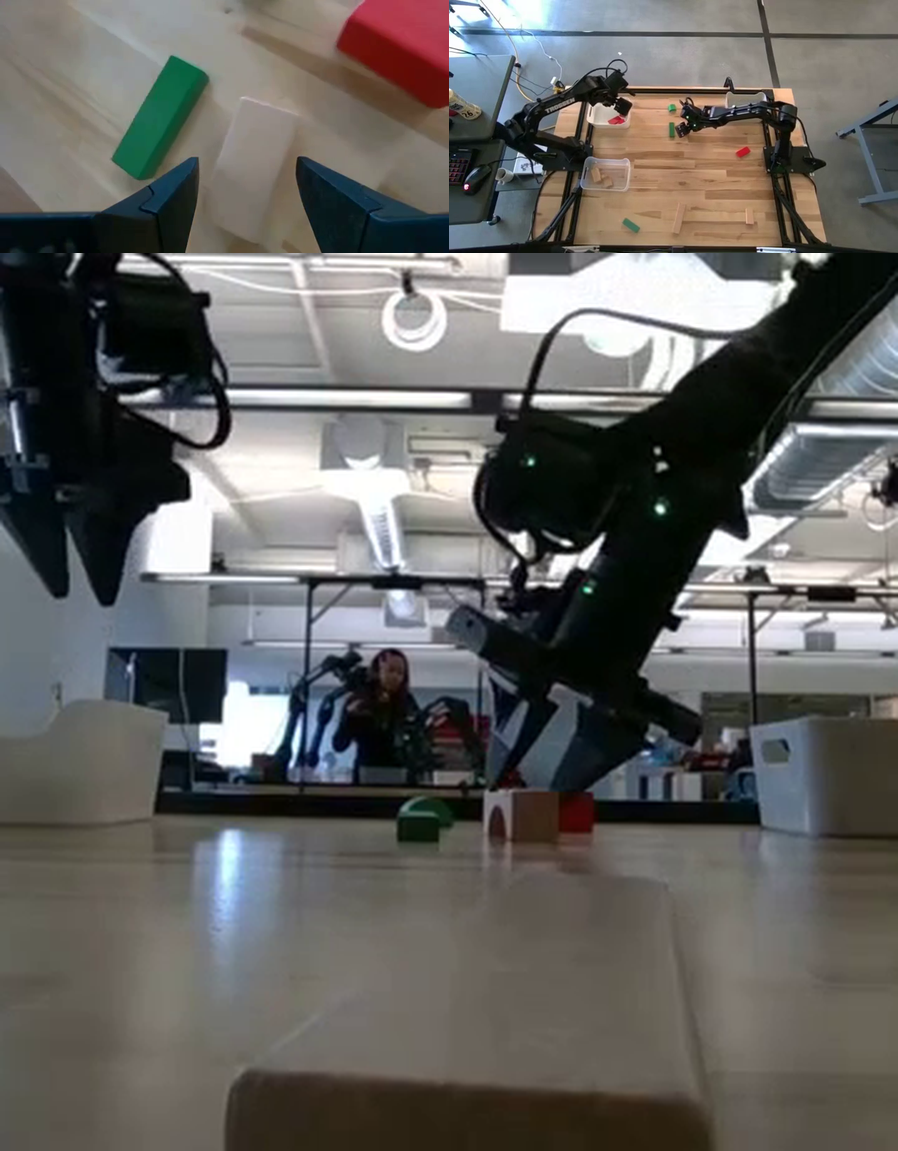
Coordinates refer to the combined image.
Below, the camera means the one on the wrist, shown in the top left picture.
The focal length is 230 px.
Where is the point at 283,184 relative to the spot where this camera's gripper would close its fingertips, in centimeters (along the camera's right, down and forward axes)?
(2.1, 1.4, 2.0)

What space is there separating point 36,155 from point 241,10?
18.8 cm

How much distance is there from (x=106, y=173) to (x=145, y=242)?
0.12 m

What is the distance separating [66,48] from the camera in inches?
7.13

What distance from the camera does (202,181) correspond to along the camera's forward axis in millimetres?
141

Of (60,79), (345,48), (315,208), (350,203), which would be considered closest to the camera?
(350,203)

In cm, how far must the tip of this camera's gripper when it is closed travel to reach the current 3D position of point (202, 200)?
4.8

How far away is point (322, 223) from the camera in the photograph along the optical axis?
0.08 meters

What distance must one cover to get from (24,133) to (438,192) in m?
0.28

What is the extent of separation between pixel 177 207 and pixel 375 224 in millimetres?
56

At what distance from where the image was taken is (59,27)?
186mm

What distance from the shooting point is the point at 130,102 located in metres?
0.16

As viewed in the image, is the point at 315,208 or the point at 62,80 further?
the point at 62,80

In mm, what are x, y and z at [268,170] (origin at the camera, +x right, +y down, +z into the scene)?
(18, 19, 103)

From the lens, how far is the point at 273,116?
10.5 centimetres

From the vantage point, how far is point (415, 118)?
0.12 meters

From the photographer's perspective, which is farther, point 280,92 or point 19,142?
point 19,142

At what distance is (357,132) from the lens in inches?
4.87

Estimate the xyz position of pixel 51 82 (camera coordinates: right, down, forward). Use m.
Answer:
(-0.143, -0.036, 0.180)

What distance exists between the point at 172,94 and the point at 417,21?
125 millimetres

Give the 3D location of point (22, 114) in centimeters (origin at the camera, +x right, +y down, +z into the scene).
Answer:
(-16.9, -1.0, 18.3)

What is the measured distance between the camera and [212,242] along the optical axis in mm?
135

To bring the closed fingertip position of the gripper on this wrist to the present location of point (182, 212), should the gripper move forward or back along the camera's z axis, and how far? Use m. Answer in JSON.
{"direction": "back", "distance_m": 0.030}

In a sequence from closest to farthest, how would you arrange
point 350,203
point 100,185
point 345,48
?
point 350,203
point 345,48
point 100,185

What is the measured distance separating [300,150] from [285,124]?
34 millimetres

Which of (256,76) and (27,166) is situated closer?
(256,76)

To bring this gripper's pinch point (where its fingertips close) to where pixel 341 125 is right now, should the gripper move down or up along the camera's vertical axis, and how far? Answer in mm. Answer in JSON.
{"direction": "up", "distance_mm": 19}
